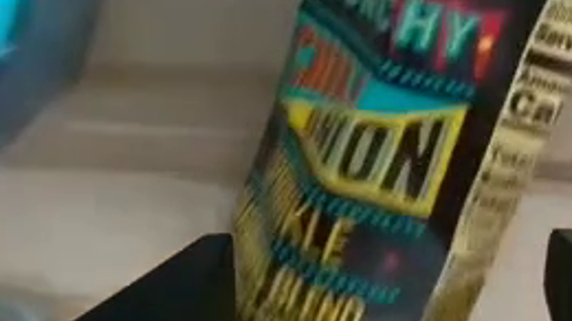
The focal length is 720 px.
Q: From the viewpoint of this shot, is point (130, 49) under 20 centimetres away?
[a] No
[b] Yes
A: b
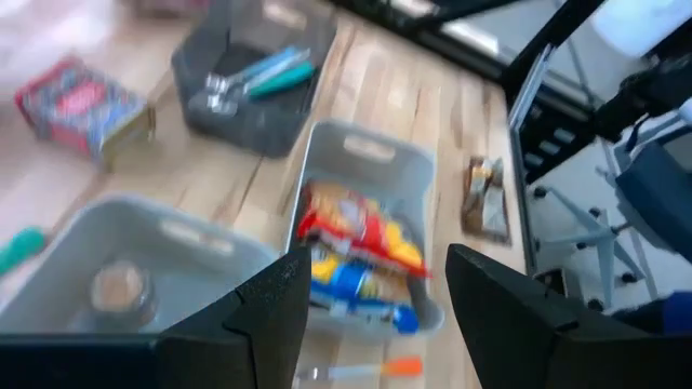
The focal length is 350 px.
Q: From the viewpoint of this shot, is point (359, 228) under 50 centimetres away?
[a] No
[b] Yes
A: b
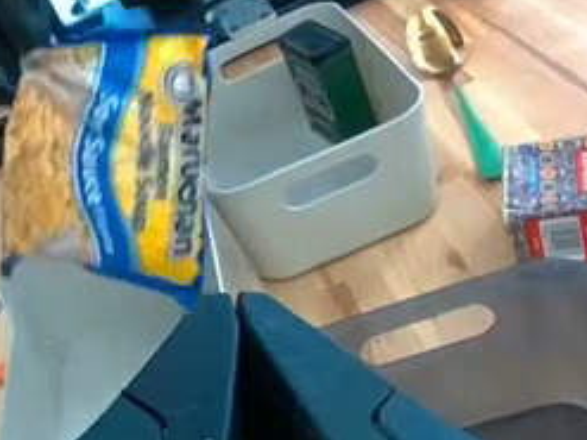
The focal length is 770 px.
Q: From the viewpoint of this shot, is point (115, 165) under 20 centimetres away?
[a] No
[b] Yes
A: a
